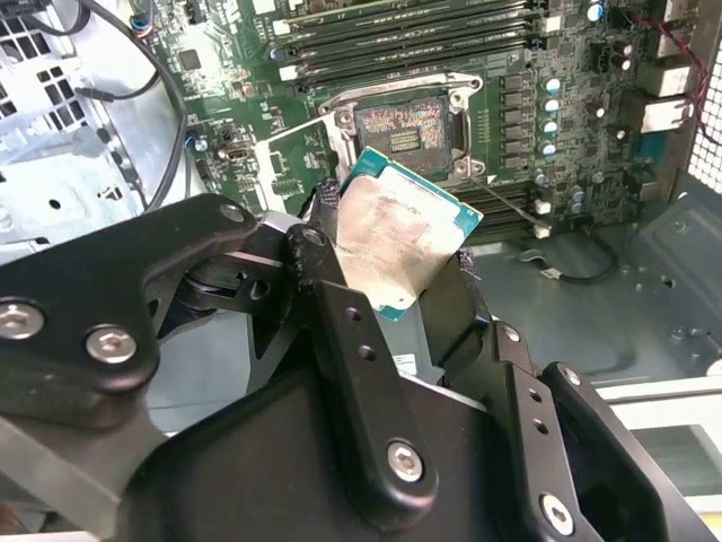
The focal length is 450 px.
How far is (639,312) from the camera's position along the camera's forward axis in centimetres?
26.1

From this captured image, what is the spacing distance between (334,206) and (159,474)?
9.4 centimetres

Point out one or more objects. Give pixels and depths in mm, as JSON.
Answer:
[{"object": "cpu cover", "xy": [296, 151], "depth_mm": 301}, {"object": "thin locking lever", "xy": [527, 215], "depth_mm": 318}]

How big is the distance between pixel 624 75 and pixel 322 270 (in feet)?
0.867

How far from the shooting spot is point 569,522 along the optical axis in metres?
0.066

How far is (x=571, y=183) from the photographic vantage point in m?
0.310

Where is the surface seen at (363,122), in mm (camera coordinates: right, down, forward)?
(3, -93, 285)

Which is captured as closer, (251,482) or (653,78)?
(251,482)

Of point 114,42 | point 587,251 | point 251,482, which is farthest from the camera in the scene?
point 587,251

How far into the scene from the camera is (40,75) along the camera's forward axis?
0.259 meters

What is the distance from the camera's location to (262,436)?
6.3cm

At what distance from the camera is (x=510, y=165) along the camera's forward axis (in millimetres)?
297

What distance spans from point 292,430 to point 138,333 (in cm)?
2.6

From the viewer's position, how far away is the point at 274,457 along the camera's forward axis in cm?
6.1

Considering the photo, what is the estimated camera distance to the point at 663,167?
0.281m

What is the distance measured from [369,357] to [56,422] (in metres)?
0.047

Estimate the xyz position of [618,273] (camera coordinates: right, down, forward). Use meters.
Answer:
(0.169, 0.003, 0.289)

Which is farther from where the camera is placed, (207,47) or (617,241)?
(617,241)
